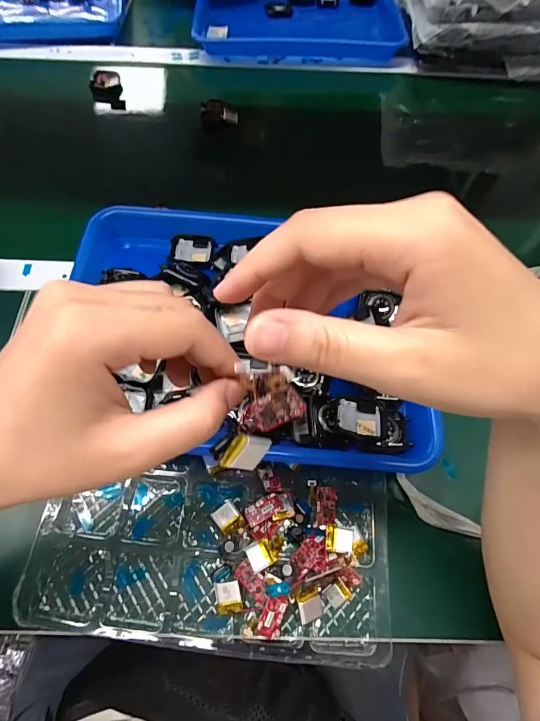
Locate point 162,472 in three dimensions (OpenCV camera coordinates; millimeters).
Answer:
(-87, 90, 308)

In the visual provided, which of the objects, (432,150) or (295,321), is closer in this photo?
(295,321)

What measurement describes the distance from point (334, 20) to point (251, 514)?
0.850m

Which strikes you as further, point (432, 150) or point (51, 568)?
point (432, 150)

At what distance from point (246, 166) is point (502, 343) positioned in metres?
1.143

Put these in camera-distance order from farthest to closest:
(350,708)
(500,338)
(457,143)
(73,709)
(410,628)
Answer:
(457,143) → (350,708) → (73,709) → (410,628) → (500,338)

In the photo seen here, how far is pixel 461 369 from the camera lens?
12.6 centimetres

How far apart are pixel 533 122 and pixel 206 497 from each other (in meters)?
0.784

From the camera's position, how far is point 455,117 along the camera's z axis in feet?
2.190

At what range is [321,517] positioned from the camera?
0.983ft

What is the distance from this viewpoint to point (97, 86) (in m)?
0.560

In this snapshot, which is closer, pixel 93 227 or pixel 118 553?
pixel 118 553

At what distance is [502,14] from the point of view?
0.557 metres

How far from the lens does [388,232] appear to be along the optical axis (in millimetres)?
120

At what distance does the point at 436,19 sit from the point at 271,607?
30.01 inches

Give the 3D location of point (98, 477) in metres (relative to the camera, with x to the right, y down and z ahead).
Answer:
(-0.062, 0.043, 0.138)

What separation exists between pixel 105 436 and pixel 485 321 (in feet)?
0.427

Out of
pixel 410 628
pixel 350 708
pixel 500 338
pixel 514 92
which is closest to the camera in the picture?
pixel 500 338

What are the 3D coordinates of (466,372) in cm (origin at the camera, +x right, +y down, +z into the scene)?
(6.2, 0.4, 12.6)

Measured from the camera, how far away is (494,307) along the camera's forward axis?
4.77 inches

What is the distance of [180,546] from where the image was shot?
0.951 feet

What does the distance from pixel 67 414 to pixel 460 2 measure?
2.436ft

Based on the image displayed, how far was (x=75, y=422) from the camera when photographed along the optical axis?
0.423 feet
